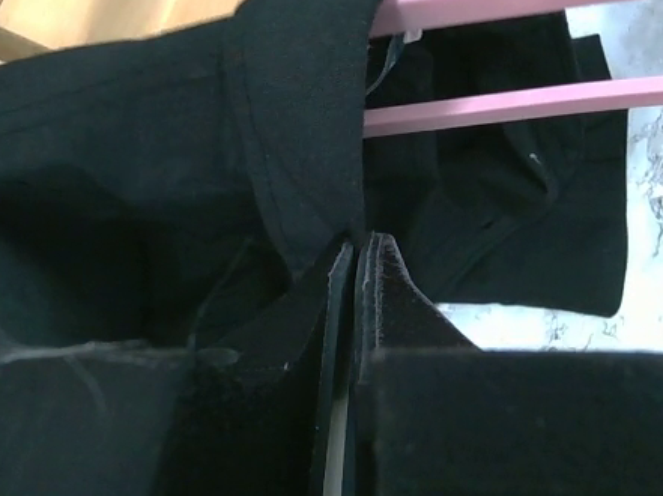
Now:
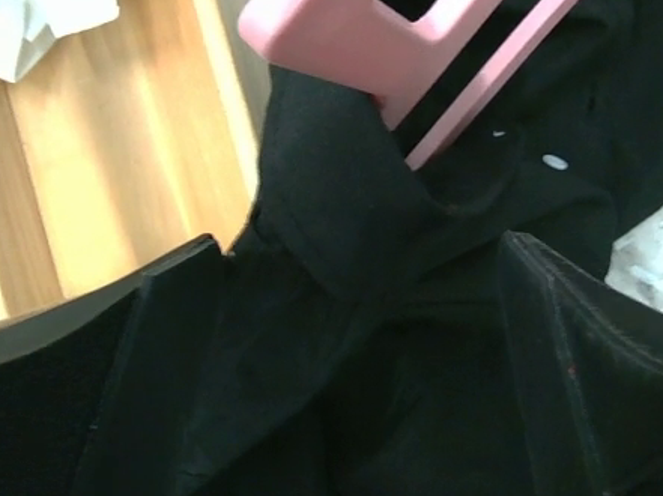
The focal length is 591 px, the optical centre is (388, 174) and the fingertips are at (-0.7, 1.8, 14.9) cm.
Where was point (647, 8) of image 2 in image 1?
[576, 176]
